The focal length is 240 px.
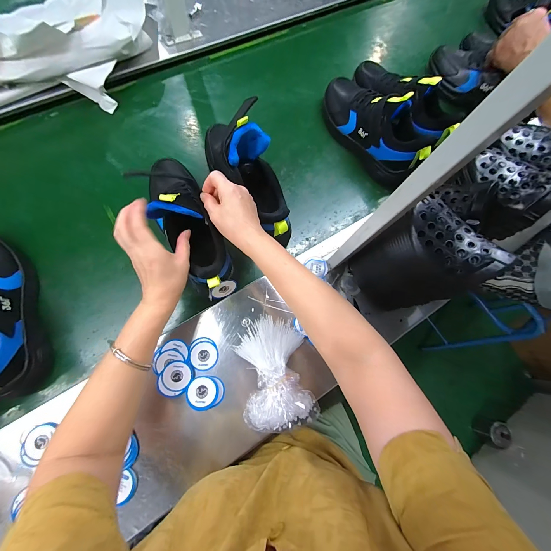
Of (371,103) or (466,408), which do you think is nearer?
(371,103)

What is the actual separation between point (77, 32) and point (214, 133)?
0.325 m

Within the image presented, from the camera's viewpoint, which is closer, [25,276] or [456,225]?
[456,225]

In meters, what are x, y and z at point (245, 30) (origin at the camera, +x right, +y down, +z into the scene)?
(-0.080, -0.645, 0.631)

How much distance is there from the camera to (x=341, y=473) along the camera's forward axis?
10.58 inches

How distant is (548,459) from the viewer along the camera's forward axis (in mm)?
1009

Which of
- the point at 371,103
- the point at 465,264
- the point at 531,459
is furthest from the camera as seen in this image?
the point at 531,459

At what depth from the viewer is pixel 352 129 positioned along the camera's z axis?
1.796ft

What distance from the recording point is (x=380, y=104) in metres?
0.487

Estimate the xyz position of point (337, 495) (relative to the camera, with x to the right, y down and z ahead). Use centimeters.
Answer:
(6.0, 21.3, 23.2)

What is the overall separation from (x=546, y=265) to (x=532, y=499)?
1.107m

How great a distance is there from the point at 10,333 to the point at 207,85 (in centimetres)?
65.2

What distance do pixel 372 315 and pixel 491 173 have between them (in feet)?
0.963

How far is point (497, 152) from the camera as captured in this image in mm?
377

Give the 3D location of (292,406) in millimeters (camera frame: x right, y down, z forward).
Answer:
(27, 206, 375)

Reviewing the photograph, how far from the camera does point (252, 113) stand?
1.944 ft

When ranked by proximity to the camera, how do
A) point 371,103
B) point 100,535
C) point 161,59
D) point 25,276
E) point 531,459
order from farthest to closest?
1. point 531,459
2. point 161,59
3. point 371,103
4. point 25,276
5. point 100,535

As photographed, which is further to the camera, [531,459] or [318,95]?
[531,459]

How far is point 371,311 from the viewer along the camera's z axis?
18.32 inches

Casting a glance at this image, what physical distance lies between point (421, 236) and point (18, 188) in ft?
2.470

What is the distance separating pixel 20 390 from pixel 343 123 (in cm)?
80.6

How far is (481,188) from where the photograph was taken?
0.342m

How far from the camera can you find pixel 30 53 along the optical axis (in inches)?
17.78
